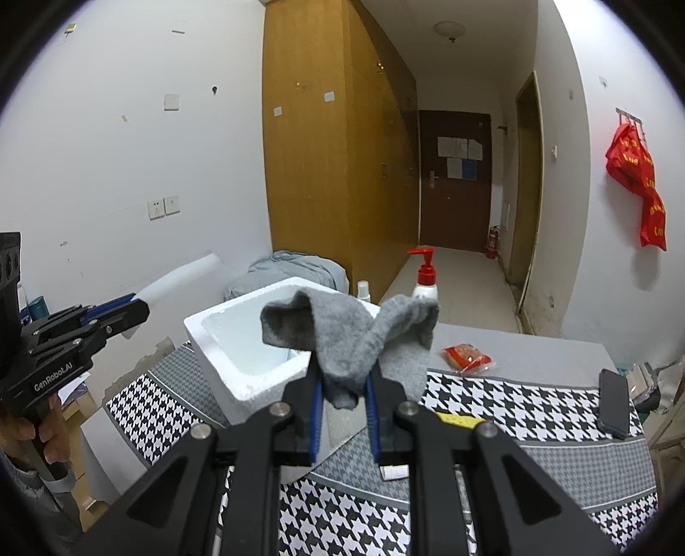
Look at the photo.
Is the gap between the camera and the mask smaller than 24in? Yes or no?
I can't see the mask here.

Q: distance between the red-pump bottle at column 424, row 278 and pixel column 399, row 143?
92.3in

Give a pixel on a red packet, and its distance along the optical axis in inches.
column 466, row 357, 15.4in

